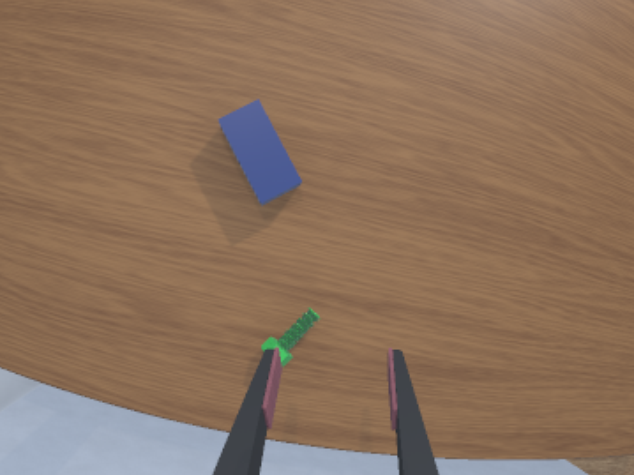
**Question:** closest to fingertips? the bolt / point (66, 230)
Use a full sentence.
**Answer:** Among the bolt and point (66, 230), the end effector's fingertips are closer to the bolt.

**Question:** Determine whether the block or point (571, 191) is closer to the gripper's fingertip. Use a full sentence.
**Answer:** Comparing distances from the fingertips to the block and to point (571, 191), the shorter one belongs to the block.

